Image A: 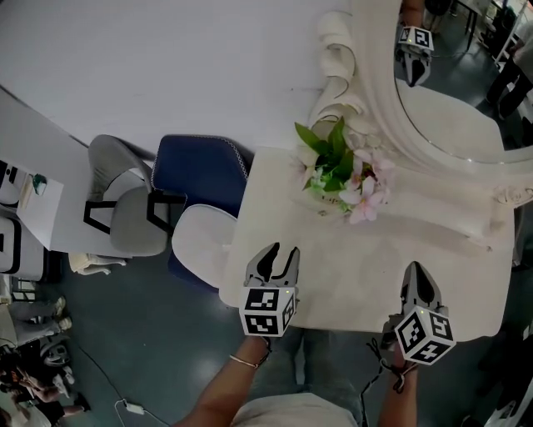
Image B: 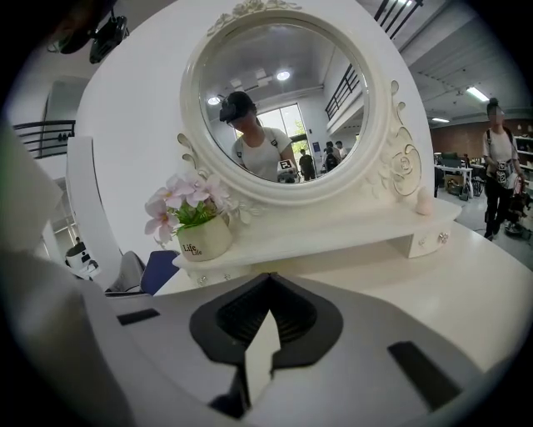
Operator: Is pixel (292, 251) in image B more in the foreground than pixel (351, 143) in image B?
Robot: Yep
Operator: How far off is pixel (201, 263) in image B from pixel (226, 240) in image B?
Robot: 7.4cm
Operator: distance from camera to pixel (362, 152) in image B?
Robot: 23.0cm
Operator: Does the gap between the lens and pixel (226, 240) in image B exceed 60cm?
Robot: Nope
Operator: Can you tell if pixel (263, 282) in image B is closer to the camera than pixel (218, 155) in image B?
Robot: Yep
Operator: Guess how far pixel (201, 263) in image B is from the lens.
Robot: 23.4cm
